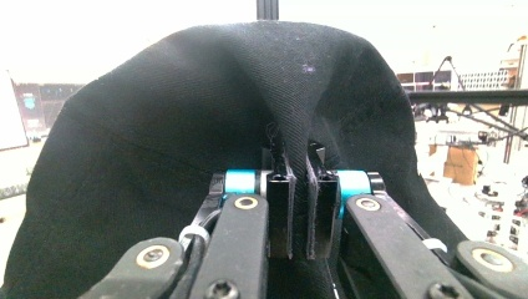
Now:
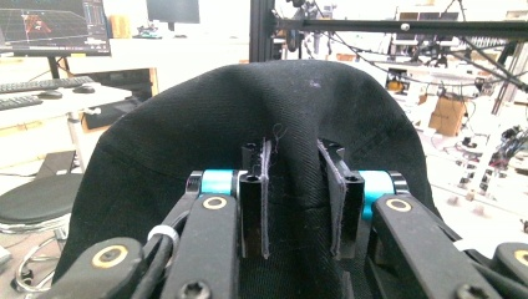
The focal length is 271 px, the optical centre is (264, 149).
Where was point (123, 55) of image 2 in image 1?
hidden
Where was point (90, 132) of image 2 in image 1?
hidden
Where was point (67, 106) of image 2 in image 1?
hidden
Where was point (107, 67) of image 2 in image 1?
hidden
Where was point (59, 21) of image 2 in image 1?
hidden
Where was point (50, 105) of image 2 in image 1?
hidden
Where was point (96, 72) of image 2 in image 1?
hidden
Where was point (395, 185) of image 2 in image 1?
on the gripper
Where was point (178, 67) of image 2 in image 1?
hidden
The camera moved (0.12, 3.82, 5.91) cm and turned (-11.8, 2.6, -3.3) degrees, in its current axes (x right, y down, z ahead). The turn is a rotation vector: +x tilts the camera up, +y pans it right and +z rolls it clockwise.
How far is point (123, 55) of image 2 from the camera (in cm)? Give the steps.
In image 1: hidden, so can't triangulate
Estimated depth ≈ 222.9 cm
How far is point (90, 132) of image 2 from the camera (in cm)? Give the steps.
In image 1: hidden, so can't triangulate
Estimated depth ≈ 225.8 cm
